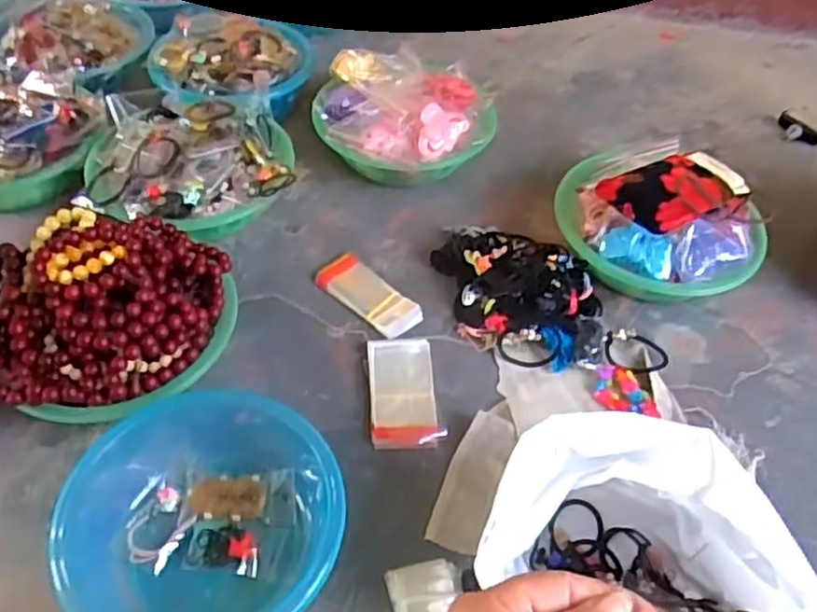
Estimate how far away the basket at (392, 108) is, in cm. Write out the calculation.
Endpoints: (310, 116), (497, 116)
Physical size ≈ 25.1 cm
Apparent size = 497 − 310 = 187 px
Focal length ≈ 720 px
Distance = focal length × physical size / apparent size = 720 × 25.1 / 187 = 96.6 cm
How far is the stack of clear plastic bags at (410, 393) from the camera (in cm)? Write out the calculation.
Endpoints: (405, 338), (405, 448)
Physical size ≈ 11.2 cm
Apparent size = 448 − 338 = 110 px
Distance = focal length × physical size / apparent size = 720 × 11.2 / 110 = 73.3 cm
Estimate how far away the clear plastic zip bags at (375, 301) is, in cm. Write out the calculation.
Endpoints: (328, 263), (413, 327)
Physical size ≈ 12.2 cm
Apparent size = √((413 − 328)² + (327 − 263)²) = 106 px
Distance = focal length × physical size / apparent size = 720 × 12.2 / 106 = 82.9 cm
